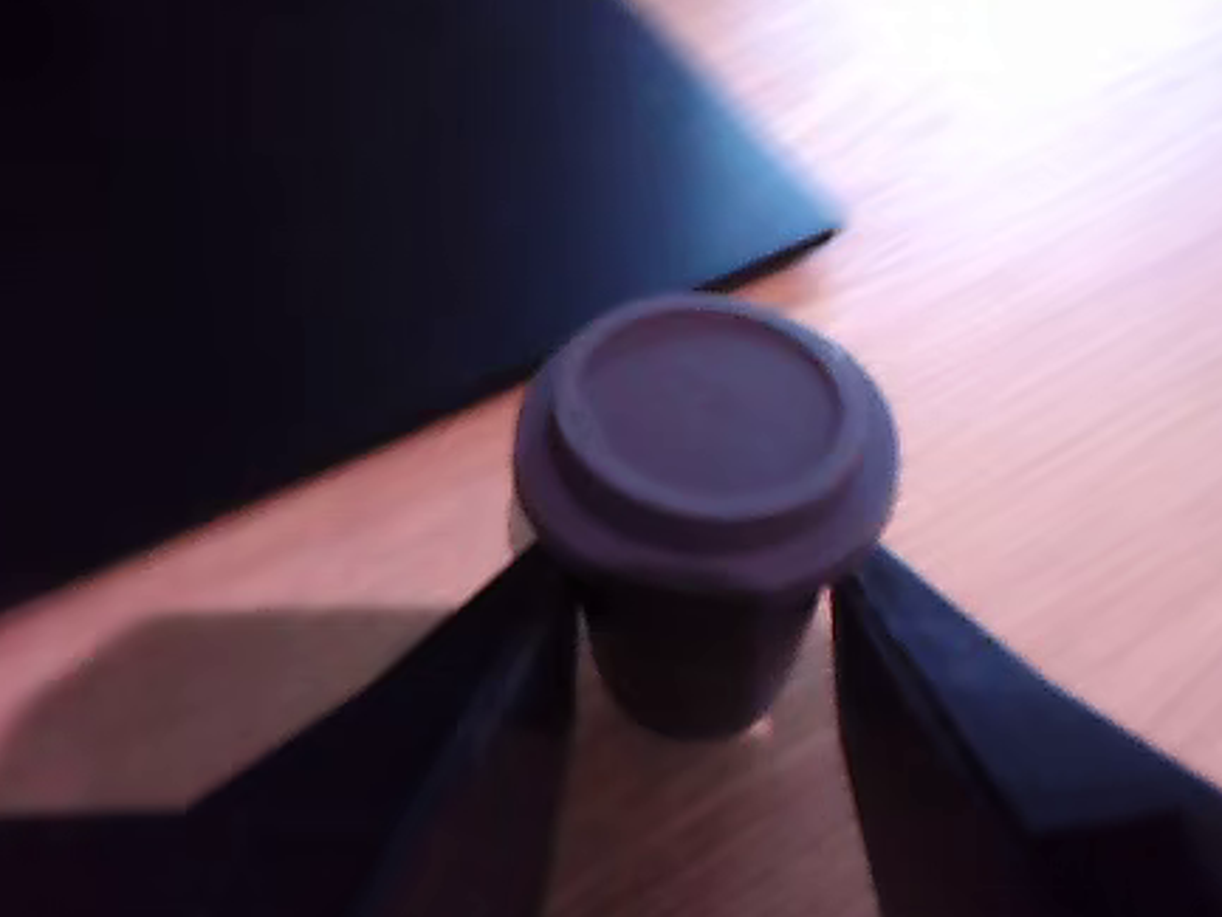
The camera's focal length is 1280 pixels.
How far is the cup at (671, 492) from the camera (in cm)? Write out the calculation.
Physical size ≈ 2.9 cm
Opposite edges: (525, 399), (822, 589)
Size in the image = sqrt((822 - 525)^2 + (589 - 399)^2) = 353 px
Depth = focal length * physical size / size in the image = 1280 * 2.9 / 353 = 10.5 cm
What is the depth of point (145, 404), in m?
0.168
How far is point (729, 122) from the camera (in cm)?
21.2
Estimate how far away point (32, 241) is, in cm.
18.6
